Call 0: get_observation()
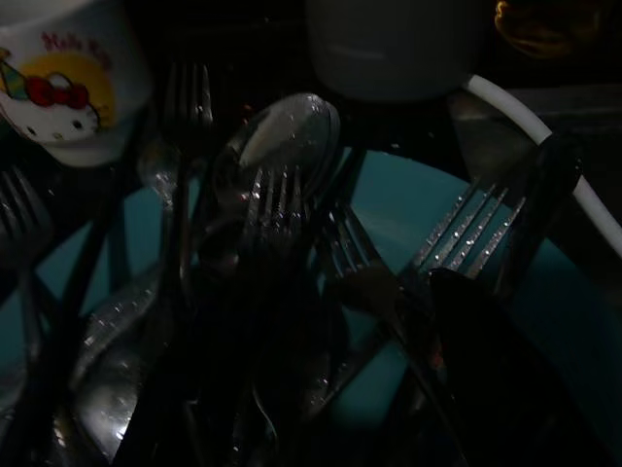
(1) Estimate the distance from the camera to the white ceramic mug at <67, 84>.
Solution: ~7.6 inches
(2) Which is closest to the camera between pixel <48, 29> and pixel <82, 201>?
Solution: Pixel <48, 29>
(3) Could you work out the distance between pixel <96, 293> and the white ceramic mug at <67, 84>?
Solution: ~4.3 inches
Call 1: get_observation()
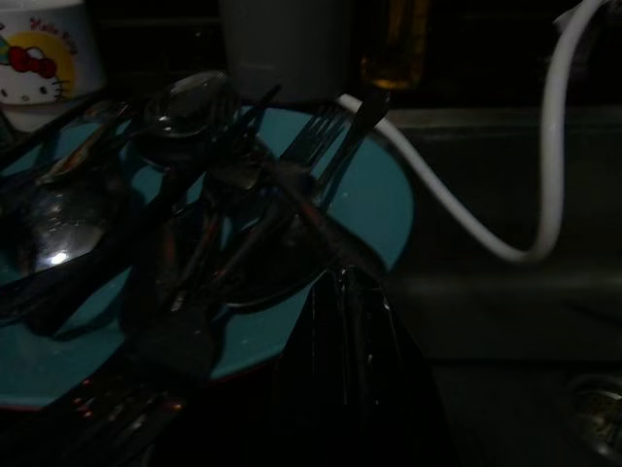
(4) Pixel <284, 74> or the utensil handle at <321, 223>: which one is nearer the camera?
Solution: The utensil handle at <321, 223>
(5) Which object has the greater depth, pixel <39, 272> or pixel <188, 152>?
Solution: Pixel <188, 152>
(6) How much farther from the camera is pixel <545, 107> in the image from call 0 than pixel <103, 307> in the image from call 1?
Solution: 4.3 inches
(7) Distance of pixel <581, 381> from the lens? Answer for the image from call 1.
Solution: ~15.1 inches
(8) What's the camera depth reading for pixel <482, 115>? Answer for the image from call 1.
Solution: ~14.7 inches
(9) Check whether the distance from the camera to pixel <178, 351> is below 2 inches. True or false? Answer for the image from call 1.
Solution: False
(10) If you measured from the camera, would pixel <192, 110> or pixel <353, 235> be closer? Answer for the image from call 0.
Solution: Pixel <353, 235>
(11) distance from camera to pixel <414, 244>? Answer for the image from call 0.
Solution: ~6.1 inches
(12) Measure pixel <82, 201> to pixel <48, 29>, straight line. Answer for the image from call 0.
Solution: ~3.3 inches
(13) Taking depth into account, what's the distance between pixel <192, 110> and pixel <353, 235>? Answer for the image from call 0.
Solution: ~4.6 inches
